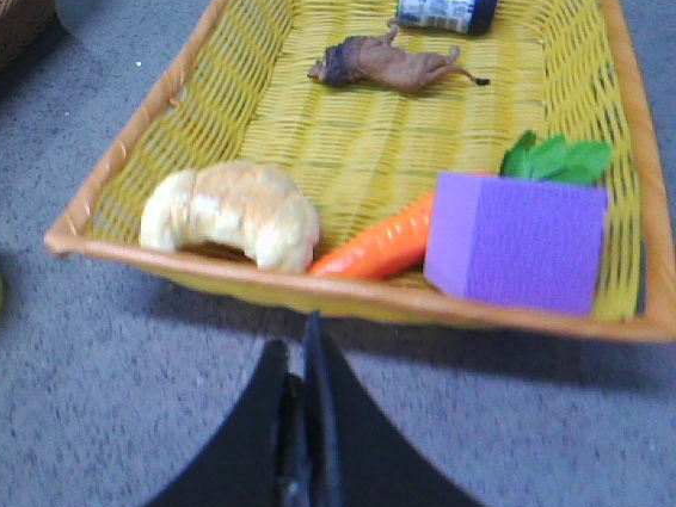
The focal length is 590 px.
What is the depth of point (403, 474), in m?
0.069
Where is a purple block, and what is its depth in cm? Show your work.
Pixel: (512, 241)
Edges: (430, 231), (599, 252)
Apparent size = √((599 − 430)² + (252 − 231)²) = 170 px
Physical size ≈ 7.8 cm
Distance from the camera = focal length × physical size / apparent size = 590 × 7.8 / 170 = 27.1 cm
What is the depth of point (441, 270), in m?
0.294
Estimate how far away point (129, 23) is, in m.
0.578
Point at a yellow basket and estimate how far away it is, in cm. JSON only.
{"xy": [363, 148], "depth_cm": 42.1}
